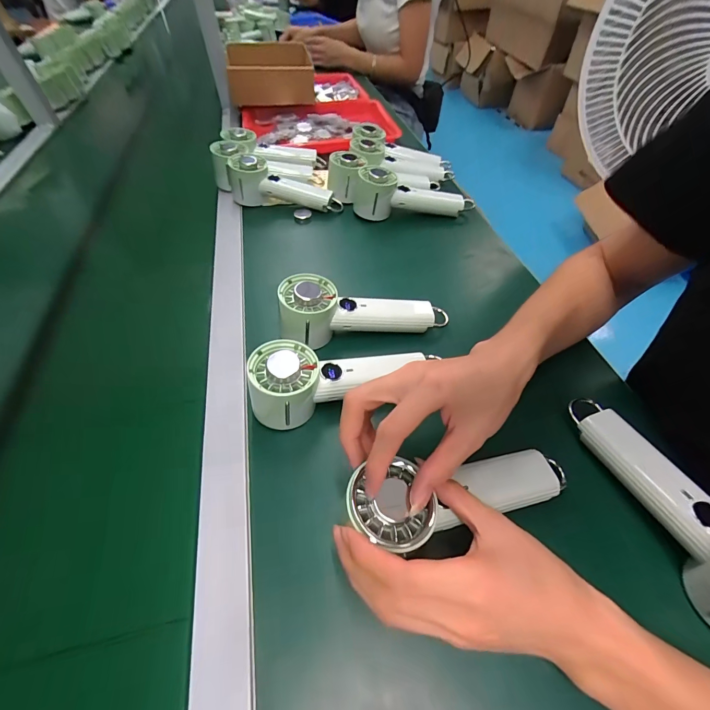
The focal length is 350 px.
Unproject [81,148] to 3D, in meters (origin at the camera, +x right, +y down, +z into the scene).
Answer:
(-0.737, -0.557, 0.931)

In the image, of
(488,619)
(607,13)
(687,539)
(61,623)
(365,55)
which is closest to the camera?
(488,619)

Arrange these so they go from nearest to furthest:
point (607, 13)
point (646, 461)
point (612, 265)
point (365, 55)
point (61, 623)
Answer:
point (646, 461) < point (612, 265) < point (607, 13) < point (61, 623) < point (365, 55)

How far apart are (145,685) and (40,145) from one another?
1.116 m

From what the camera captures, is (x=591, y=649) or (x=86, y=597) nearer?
(x=591, y=649)

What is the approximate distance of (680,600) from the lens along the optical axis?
0.851 ft

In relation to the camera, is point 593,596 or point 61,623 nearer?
point 593,596

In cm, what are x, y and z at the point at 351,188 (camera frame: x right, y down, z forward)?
(-0.6, -27.9, 58.1)

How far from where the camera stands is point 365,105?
0.905 metres

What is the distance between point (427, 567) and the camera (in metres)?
0.196

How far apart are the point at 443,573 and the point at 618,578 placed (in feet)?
0.644

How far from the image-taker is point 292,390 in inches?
11.79

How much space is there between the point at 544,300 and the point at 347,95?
1007 millimetres

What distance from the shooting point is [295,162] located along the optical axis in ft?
2.118

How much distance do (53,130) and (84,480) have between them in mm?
837

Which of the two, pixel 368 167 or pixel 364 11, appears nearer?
pixel 368 167

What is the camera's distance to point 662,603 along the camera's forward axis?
0.264m

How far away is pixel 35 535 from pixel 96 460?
138mm

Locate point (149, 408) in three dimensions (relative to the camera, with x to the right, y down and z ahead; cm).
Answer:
(-42.8, 11.1, 72.1)

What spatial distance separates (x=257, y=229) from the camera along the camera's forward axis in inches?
21.03

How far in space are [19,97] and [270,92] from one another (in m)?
0.565

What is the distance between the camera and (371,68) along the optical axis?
1222mm

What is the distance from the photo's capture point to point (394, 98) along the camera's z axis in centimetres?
120.8
